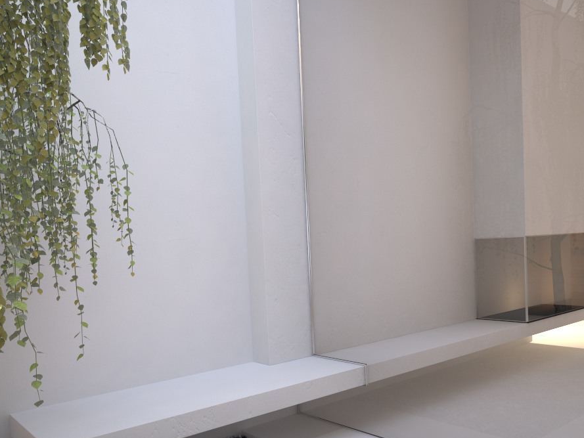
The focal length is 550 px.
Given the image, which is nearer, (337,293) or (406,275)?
(406,275)

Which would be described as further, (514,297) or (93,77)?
(93,77)

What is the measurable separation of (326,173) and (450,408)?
1.50 metres

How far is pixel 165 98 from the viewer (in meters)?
3.23

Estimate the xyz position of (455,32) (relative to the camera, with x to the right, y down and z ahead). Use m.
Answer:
(0.70, -0.83, 2.43)

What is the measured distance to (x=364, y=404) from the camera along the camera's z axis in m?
2.96

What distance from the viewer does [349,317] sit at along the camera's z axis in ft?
10.1

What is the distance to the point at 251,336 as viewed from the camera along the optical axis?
3.39 metres

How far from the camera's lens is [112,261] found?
119 inches

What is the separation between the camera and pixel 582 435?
1.85 meters

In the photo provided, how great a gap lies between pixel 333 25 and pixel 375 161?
2.74 feet

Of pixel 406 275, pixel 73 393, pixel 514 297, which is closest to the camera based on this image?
pixel 514 297

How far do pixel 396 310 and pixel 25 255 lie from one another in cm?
155

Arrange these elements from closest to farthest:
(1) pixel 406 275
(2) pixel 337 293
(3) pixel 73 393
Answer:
(1) pixel 406 275
(3) pixel 73 393
(2) pixel 337 293

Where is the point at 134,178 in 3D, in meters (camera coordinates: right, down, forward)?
(-0.76, -0.19, 3.12)

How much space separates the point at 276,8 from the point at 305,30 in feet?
0.64

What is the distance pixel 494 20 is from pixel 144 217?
6.42 feet

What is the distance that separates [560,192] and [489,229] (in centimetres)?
37

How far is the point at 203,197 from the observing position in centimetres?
330

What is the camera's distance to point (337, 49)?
10.3 ft

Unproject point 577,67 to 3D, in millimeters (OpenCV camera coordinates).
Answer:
(1026, -570, 1915)

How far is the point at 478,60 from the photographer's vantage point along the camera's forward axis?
231 cm

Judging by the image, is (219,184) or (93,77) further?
(219,184)
